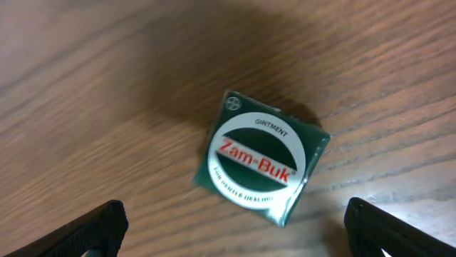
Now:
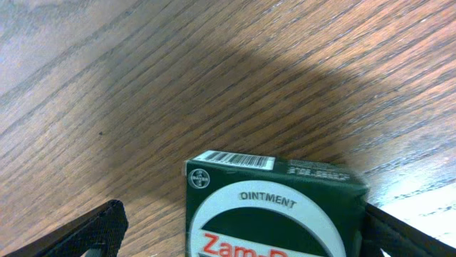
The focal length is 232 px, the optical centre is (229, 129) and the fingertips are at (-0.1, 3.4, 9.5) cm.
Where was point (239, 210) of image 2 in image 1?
[252, 129]
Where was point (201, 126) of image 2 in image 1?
[208, 83]
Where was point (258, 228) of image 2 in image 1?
[260, 145]
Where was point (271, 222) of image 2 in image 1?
[268, 141]
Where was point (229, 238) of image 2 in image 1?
[239, 145]
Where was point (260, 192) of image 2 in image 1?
[268, 122]
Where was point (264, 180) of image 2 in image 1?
[274, 115]
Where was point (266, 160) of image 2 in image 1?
[275, 108]
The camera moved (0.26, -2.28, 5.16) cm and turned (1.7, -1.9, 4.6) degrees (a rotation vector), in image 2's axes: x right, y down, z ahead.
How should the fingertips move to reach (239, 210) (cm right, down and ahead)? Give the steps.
In image 1: (252, 129)
Lens distortion: small
Without the rotation = (252, 129) rotated by (-1.7, 1.9, -4.6) degrees = (260, 134)
Disparity in y = 134 - 210 = -76 px
Pixels from centre = 134 - 129 = 5 px
Depth = (focal length · move down - pixels from centre · move ahead) / disparity = (232 · (-2.28) - 5 · 5.16) / (-76) = (-528.96 - 25.8) / (-76) = -554.76 / (-76) = 7.3 cm
Right of the camera = (x - centre x) · depth / focal length = (239 - 229) · 7.3 / 232 = 0.3 cm
Down from the camera = (y - centre y) · depth / focal length = (210 - 129) · 7.3 / 232 = 2.5 cm
From the fingertips = (right, down, depth) - fingertips = (0.3, 2.5, 7.3) - (-0.1, 3.4, 9.5) = (0.4, -0.9, -2.2) cm
Between the fingers? maybe
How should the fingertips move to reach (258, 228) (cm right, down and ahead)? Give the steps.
In image 1: (260, 145)
Lens distortion: small
Without the rotation = (260, 145) rotated by (-1.7, 1.9, -4.6) degrees = (269, 149)
Disparity in y = 149 - 228 = -79 px
Pixels from centre = 149 - 129 = 20 px
Depth = (focal length · move down - pixels from centre · move ahead) / disparity = (232 · (-2.28) - 20 · 5.16) / (-79) = (-528.96 - 103.2) / (-79) = -632.16 / (-79) = 8.0 cm
Right of the camera = (x - centre x) · depth / focal length = (258 - 229) · 8.0 / 232 = 1.0 cm
Down from the camera = (y - centre y) · depth / focal length = (228 - 129) · 8.0 / 232 = 3.4 cm
From the fingertips = (right, down, depth) - fingertips = (1.0, 3.4, 8.0) - (-0.1, 3.4, 9.5) = (1.1, 0.0, -1.5) cm
Between the fingers? yes
